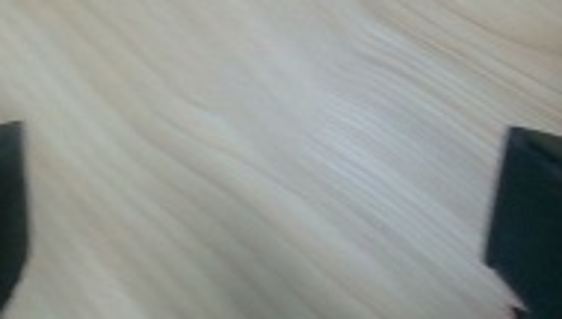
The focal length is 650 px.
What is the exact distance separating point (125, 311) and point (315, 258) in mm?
55

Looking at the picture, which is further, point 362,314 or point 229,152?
point 229,152

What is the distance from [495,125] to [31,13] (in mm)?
166

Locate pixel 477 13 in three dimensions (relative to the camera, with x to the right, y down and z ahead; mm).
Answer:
(62, -48, 216)

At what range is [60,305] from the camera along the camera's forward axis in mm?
181

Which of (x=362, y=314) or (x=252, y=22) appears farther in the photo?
(x=252, y=22)

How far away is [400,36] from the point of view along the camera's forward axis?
0.703 feet

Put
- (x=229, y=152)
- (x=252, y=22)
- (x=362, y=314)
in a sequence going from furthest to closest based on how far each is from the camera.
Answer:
(x=252, y=22) > (x=229, y=152) > (x=362, y=314)

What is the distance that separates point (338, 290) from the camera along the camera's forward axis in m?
0.178

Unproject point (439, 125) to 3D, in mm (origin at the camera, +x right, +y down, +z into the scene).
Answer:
(46, -10, 199)

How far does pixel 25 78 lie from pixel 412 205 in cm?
13.7

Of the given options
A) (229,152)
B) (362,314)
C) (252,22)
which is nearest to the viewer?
(362,314)

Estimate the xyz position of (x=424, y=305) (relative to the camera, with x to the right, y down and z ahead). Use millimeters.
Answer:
(36, 38, 175)

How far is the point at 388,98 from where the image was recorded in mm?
204

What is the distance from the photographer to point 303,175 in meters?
0.194

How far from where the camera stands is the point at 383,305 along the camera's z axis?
0.176 meters

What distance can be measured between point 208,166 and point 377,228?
0.053 m

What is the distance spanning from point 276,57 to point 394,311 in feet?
0.292

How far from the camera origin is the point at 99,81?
0.704 feet

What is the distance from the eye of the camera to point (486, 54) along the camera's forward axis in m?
0.209

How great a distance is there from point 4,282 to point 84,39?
0.159 metres

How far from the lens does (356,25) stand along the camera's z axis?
217mm

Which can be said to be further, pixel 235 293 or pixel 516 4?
pixel 516 4
